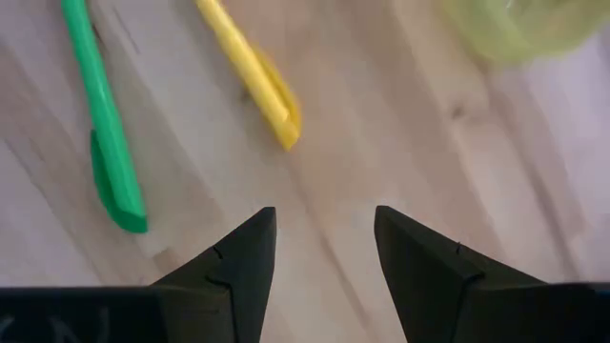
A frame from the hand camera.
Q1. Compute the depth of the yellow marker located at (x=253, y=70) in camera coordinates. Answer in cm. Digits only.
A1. 15.0

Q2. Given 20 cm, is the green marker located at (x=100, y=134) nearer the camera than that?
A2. yes

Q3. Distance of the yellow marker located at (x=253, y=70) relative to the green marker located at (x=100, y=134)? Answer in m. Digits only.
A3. 0.078

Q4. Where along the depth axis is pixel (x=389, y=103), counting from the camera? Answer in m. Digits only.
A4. 0.172

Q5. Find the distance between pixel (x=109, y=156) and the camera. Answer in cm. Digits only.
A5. 14.4

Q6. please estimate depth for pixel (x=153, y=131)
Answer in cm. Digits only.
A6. 15.6

